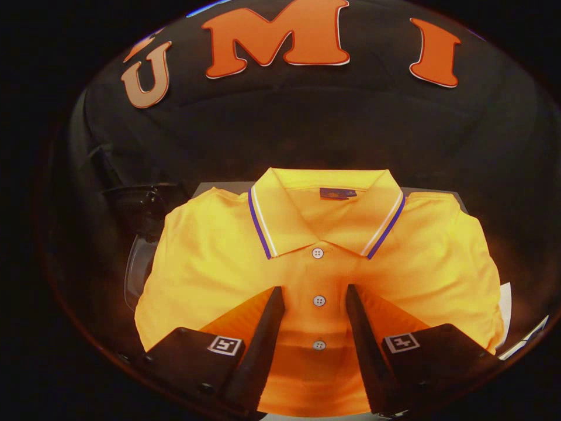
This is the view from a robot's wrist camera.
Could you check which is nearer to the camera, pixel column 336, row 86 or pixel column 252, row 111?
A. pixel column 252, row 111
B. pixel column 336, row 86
B

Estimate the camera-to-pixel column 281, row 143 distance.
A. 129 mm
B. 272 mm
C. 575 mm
C

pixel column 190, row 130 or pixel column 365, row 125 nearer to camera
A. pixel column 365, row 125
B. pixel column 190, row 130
A

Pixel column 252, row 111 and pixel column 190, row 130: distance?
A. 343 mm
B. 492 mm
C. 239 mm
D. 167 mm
C

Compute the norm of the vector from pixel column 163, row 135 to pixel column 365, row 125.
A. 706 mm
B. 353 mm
A

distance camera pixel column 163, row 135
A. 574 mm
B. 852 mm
A

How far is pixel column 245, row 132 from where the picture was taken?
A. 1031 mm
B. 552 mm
B

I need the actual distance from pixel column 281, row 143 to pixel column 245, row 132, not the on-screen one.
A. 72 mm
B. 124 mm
B

